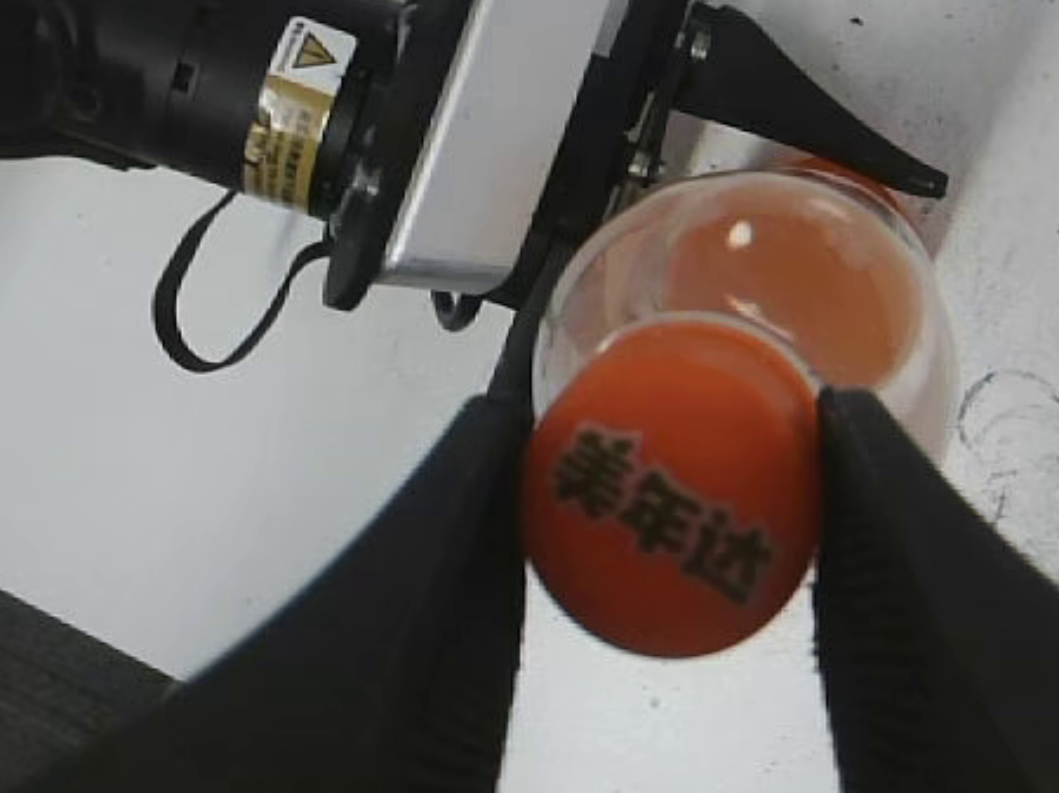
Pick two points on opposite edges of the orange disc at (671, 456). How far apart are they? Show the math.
Physical span ≈ 3.2 cm
Opposite edges: (671, 321), (671, 655)
Span in pixels = 655 - 321 = 334 px
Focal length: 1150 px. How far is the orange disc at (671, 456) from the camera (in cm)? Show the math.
Distance from the camera = focal length · physical span / span in pixels = 1150 · 3.2 / 334 = 11.0 cm
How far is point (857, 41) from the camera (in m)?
0.330
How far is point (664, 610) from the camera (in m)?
0.108
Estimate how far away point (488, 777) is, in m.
0.097
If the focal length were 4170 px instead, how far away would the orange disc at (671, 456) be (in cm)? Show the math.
Distance from the camera = focal length · physical span / span in pixels = 4170 · 3.2 / 334 = 40.0 cm
